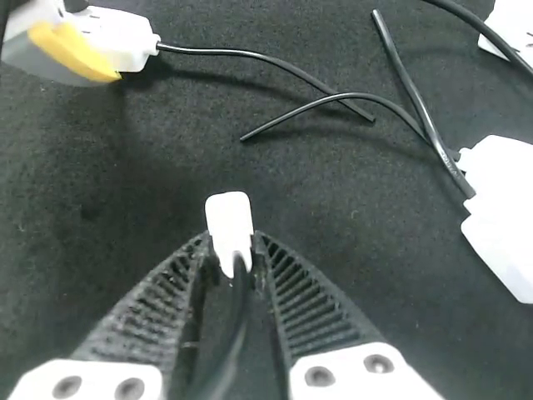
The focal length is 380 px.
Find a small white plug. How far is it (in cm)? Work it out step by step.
Position in the image: (230, 212)
Opposite edges: (211, 238), (253, 231)
Size in the image = sqrt((253 - 211)^2 + (238 - 231)^2) = 43 px
True size ≈ 1.5 cm
Depth = focal length * true size / size in the image = 380 * 1.5 / 43 = 13.3 cm
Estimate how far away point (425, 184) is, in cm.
20.0
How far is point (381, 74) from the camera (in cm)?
22.2
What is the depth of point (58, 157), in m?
0.209
